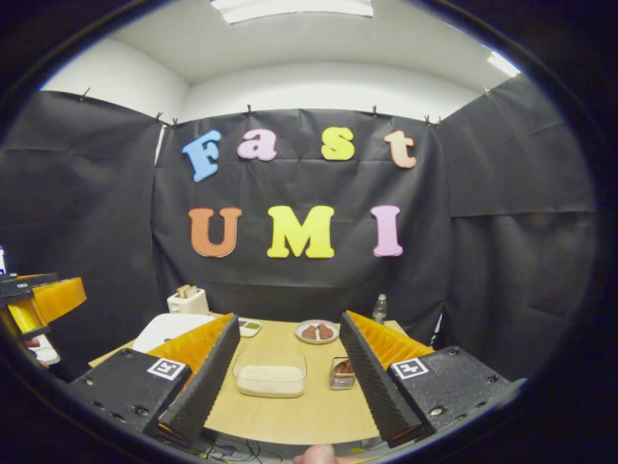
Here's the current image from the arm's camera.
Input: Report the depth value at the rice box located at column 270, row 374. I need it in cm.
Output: Approx. 50.5 cm
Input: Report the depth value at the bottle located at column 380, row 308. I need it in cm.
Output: Approx. 78.2 cm
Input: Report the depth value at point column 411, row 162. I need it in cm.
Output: Approx. 117.7 cm
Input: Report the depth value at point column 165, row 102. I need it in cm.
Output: Approx. 95.9 cm
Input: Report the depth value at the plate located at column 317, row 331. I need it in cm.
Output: Approx. 83.9 cm
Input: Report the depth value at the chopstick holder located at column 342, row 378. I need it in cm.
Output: Approx. 43.4 cm
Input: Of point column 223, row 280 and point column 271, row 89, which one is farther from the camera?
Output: Point column 271, row 89
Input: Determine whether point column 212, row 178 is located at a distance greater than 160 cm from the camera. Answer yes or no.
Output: No
